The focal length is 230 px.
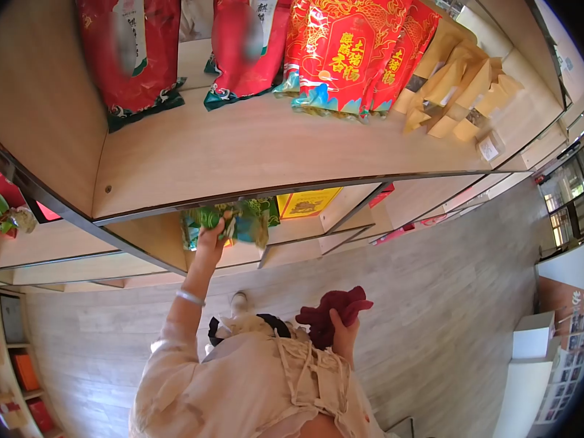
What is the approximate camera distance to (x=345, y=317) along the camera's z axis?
438mm

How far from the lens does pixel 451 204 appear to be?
1.239 meters

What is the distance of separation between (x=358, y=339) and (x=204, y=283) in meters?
1.278

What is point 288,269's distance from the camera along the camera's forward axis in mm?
1491

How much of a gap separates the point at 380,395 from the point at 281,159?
1859 mm

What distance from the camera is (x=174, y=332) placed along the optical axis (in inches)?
13.68

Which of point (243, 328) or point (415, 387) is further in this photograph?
point (415, 387)

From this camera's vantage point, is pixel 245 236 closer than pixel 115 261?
Yes

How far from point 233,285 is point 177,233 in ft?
2.411

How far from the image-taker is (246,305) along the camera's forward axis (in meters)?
1.259

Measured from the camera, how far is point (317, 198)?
0.651 metres

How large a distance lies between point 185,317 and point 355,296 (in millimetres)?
364

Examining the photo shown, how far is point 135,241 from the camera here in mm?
468

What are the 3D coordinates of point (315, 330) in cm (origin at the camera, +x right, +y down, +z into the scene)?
(6.3, 27.5, 50.6)

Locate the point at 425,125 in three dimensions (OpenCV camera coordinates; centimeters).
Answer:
(38.1, -26.0, 51.3)

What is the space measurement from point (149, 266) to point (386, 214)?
132.1cm

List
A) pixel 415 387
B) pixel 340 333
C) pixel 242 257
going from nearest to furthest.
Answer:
pixel 340 333
pixel 242 257
pixel 415 387

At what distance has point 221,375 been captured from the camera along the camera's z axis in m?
0.208

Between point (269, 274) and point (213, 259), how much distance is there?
98.6 centimetres

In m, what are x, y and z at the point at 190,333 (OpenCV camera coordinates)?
(-0.201, 0.233, 0.380)

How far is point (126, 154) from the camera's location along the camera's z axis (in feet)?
1.026

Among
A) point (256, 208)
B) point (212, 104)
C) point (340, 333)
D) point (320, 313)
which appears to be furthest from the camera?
point (256, 208)

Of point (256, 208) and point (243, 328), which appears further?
point (256, 208)
